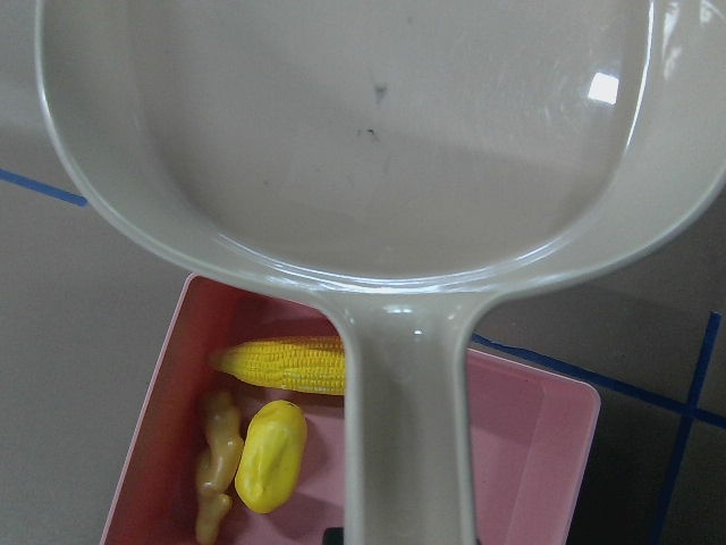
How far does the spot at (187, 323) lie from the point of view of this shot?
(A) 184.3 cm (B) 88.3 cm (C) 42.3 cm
(C)
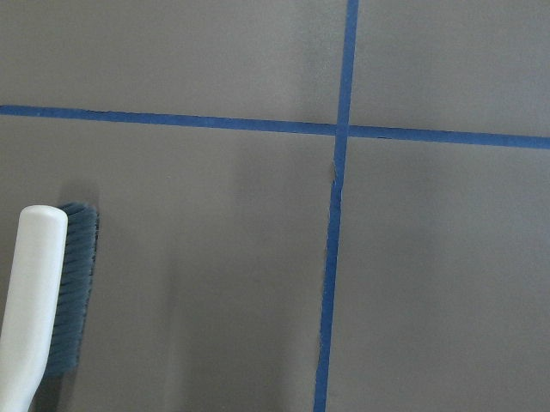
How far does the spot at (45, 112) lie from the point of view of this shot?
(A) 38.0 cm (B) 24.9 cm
(A)
